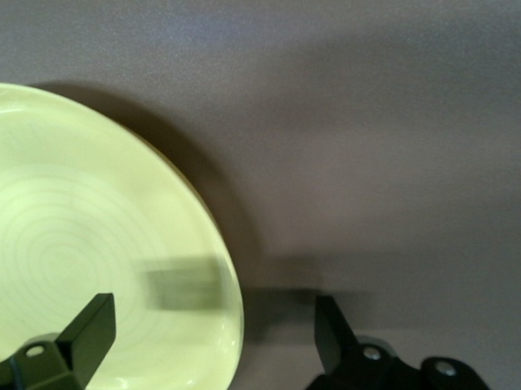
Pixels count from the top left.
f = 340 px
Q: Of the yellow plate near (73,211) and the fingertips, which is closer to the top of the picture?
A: The yellow plate near (73,211) is nearer the top of the picture than the fingertips.
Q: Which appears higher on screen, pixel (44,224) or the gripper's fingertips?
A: In the picture, pixel (44,224) appears higher than the gripper's fingertips.
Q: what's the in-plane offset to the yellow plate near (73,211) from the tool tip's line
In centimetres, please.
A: About 6.3 centimeters left and 4.7 centimeters up.
